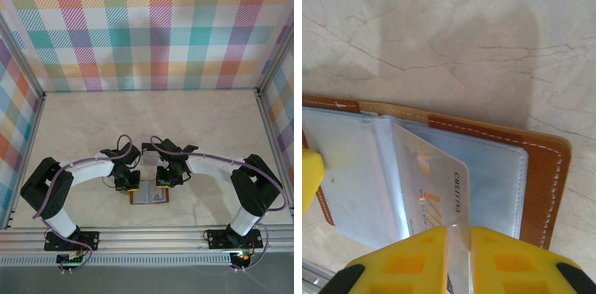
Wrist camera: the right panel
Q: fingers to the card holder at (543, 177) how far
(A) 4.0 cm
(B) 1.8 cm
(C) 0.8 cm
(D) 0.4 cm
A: (A) 4.0 cm
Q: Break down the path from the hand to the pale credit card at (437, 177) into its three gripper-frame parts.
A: 0.9 cm to the left, then 1.7 cm up, then 1.7 cm forward
